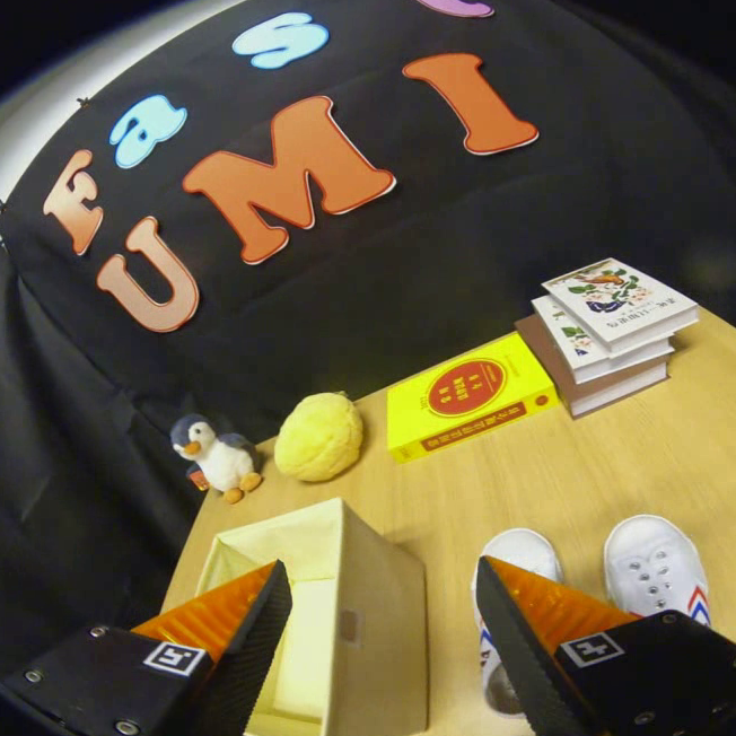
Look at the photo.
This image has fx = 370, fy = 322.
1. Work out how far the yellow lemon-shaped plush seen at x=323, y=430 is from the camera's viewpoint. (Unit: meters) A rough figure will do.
0.58 meters
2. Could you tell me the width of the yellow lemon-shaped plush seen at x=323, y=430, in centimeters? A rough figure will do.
13 centimeters
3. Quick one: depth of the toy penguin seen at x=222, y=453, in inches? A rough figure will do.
28 inches
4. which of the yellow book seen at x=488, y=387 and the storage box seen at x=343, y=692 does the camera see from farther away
the yellow book
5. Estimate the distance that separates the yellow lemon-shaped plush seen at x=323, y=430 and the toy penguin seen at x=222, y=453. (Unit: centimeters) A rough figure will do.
27 centimeters
